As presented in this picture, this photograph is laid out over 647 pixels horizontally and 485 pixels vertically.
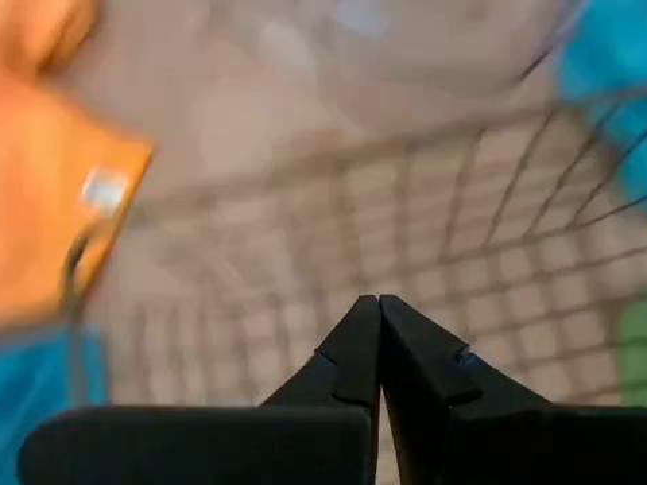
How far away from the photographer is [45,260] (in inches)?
11.15

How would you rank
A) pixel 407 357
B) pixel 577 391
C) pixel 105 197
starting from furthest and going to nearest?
pixel 105 197
pixel 577 391
pixel 407 357

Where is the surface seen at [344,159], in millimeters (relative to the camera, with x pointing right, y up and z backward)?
(15, 58, -309)

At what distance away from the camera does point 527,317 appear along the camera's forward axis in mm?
275

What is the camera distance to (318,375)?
0.216 feet

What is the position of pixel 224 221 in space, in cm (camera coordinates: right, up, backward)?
(-6.9, 1.5, -31.1)

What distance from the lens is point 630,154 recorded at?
0.273 meters

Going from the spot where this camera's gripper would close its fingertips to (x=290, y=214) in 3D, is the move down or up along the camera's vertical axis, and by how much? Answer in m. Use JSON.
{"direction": "up", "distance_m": 0.039}

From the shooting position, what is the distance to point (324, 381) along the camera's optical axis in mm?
64

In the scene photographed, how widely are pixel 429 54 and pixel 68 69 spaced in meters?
0.276

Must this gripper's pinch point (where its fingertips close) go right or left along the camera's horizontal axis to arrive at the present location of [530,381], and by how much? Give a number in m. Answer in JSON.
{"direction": "right", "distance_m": 0.116}

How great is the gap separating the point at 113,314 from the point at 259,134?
16.3cm

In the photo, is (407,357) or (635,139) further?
(635,139)

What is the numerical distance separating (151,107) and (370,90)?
0.163 meters

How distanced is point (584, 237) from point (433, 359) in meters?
0.259

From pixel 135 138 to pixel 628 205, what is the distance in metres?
0.346

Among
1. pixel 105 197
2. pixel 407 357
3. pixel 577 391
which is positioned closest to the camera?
pixel 407 357

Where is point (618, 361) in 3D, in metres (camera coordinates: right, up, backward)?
(0.184, -0.075, -0.263)

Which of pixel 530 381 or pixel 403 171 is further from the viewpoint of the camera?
pixel 403 171

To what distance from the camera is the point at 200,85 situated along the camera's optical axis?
0.330 metres

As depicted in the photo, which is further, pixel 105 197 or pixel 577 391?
pixel 105 197

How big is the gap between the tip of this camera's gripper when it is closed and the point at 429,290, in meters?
0.186

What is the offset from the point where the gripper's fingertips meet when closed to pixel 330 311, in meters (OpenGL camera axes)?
(-0.009, -0.026, -0.182)

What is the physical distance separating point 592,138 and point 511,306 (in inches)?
5.10

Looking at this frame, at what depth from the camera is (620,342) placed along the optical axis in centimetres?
26.3

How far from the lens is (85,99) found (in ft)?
1.111

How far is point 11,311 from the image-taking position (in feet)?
0.940
